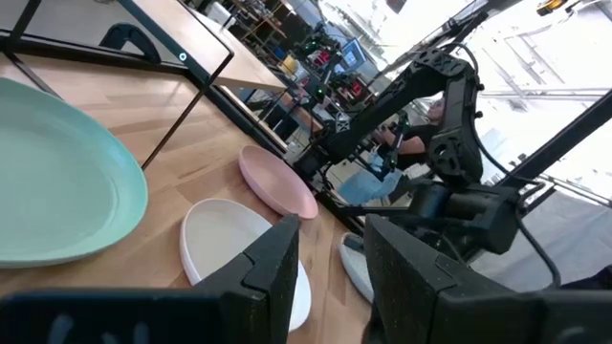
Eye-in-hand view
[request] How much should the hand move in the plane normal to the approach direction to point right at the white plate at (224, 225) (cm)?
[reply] To line the gripper up with the white plate at (224, 225) in its own frame, it should move 12.2 centimetres left and 14.8 centimetres down.
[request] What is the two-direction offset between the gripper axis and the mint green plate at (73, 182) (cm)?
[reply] The gripper should go 23.4 centimetres left and 5.1 centimetres down.
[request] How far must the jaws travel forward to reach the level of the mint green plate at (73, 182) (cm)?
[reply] Approx. 17.3 centimetres.
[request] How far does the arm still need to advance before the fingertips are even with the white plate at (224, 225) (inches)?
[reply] 10.4 inches ahead.
